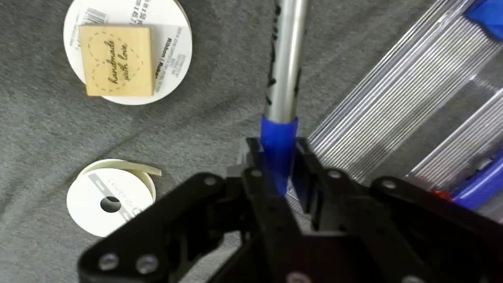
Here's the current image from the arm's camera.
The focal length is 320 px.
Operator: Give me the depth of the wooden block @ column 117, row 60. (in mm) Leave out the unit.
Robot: 235
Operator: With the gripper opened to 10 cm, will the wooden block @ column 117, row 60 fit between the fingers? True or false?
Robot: true
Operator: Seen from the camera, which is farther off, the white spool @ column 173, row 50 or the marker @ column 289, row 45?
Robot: white spool
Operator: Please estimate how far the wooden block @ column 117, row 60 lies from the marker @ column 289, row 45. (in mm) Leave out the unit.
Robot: 145
